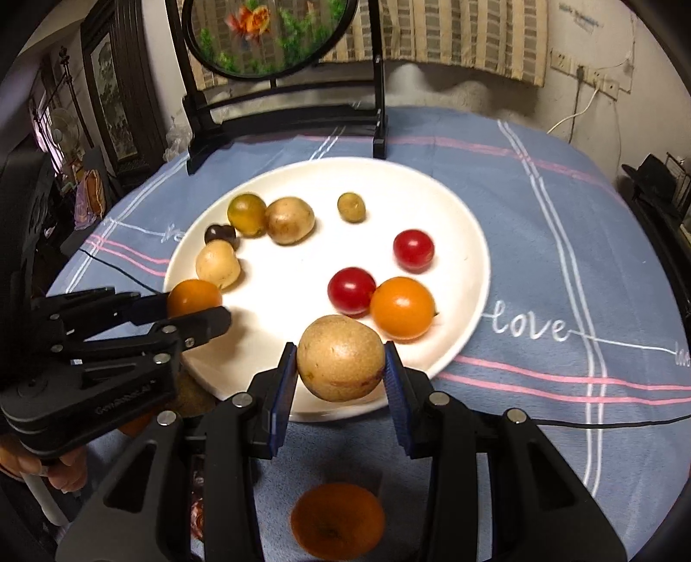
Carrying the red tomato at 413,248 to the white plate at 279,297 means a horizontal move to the left in the frame.
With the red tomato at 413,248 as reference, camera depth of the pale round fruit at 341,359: closer.
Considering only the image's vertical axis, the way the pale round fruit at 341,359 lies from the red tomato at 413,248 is down.
